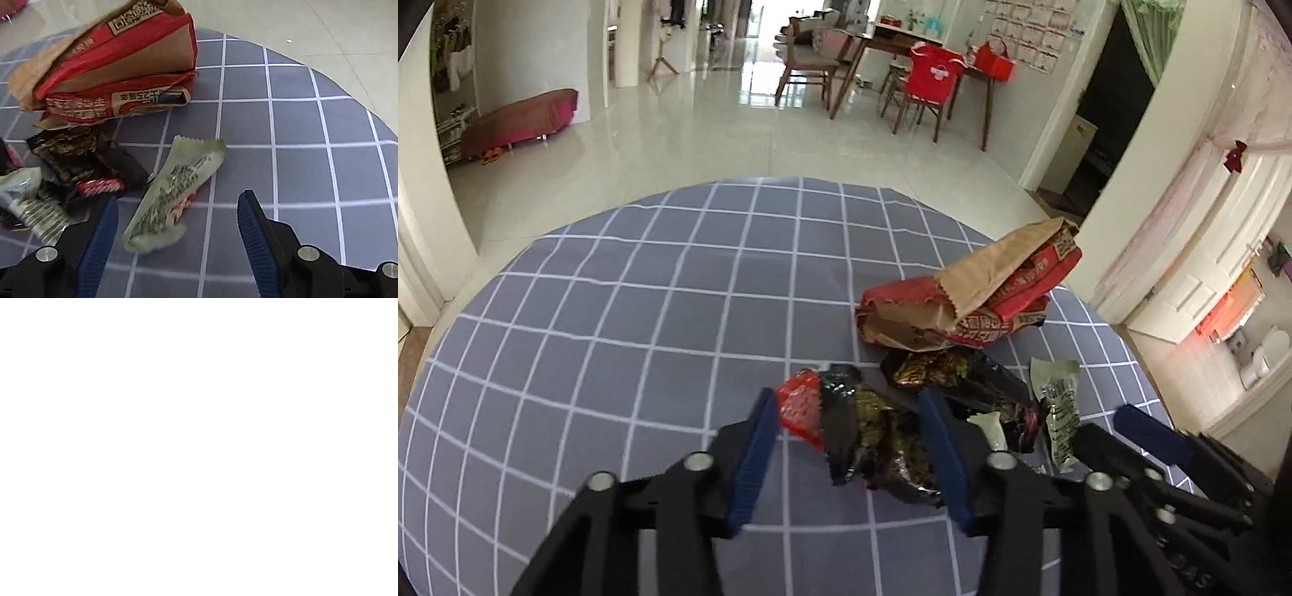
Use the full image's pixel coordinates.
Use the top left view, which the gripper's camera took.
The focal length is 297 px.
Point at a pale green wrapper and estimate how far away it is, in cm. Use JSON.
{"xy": [175, 197], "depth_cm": 13.9}
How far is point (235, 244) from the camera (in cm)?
12.6
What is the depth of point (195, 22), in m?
1.73
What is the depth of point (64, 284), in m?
0.07
